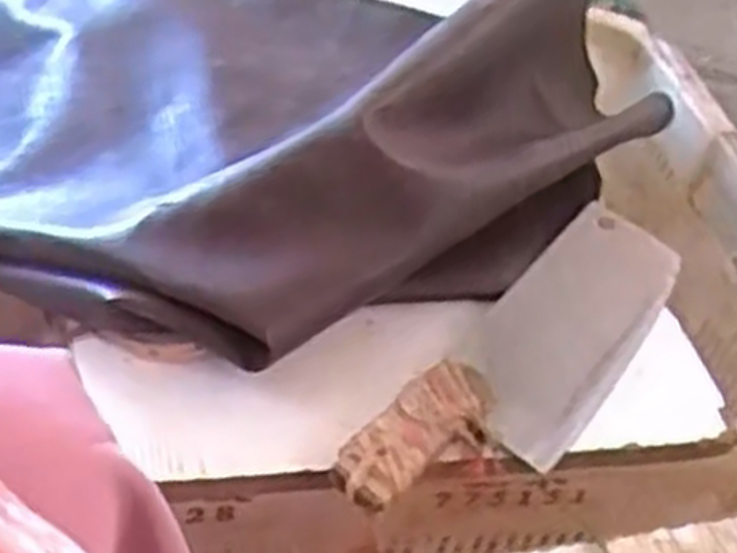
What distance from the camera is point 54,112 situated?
74.9 centimetres

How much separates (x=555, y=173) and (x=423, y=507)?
23.1 centimetres

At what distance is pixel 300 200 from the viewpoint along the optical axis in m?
0.627

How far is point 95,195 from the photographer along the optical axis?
683 millimetres

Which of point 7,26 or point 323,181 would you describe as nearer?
point 323,181

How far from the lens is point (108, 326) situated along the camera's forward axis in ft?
2.019

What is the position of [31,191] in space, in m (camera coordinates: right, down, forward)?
(-0.207, -0.053, 0.687)

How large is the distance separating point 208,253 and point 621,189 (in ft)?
1.820

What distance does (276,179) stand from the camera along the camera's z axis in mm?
631

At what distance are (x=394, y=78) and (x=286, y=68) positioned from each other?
0.115m

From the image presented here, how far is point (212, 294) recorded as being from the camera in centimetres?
60.3

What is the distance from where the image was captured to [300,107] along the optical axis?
78.6 centimetres

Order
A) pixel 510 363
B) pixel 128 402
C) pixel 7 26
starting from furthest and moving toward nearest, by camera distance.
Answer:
1. pixel 7 26
2. pixel 510 363
3. pixel 128 402

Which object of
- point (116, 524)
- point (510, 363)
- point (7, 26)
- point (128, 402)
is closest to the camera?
point (116, 524)

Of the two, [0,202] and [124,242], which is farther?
[0,202]

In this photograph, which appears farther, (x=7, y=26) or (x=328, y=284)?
(x=7, y=26)

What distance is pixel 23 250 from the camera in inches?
24.84

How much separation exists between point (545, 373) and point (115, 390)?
24.2cm

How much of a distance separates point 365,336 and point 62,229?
0.185 m

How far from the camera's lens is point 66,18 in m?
0.853

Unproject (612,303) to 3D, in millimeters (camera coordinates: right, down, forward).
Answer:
(148, 17, 717)

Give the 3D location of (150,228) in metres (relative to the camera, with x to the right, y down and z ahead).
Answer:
(-0.119, -0.027, 0.617)

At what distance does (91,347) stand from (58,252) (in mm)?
56
